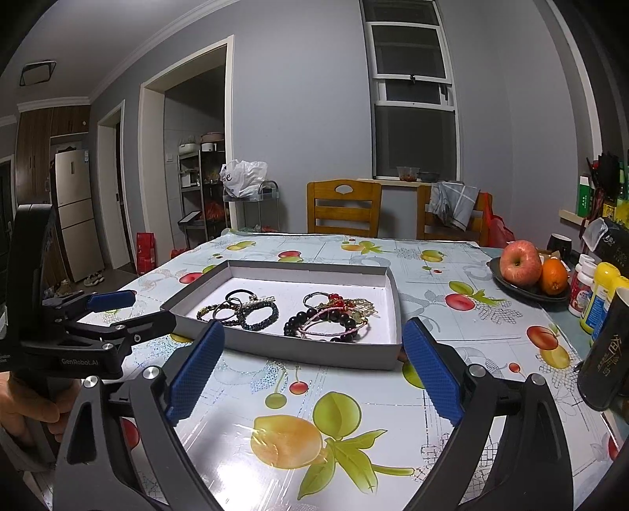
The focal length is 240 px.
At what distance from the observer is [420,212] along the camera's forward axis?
1144 millimetres

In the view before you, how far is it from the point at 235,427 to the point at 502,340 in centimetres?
32.1

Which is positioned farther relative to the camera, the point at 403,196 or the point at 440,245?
the point at 403,196

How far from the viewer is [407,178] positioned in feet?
4.089

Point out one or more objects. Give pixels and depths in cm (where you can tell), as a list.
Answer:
- shallow grey tray [315, 352]: 22.4 cm
- orange [554, 278]
- dark can [606, 354]

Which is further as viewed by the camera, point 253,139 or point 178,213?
point 178,213

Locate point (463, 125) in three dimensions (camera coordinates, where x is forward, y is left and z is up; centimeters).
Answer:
(104.8, -88.2, 76.6)

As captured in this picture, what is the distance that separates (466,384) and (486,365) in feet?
0.679

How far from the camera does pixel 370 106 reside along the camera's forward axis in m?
1.161

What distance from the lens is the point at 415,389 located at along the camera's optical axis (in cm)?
19.0

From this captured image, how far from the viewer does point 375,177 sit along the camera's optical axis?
133.9 centimetres

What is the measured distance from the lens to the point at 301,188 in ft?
4.706

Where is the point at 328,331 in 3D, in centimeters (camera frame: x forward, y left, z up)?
(28.9, -2.0, -9.1)

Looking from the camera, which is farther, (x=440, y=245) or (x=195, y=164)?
(x=195, y=164)

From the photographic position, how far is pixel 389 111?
1.216 metres

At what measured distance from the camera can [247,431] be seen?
0.156 metres

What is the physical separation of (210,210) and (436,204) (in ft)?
7.475

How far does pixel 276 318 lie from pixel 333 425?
173 millimetres
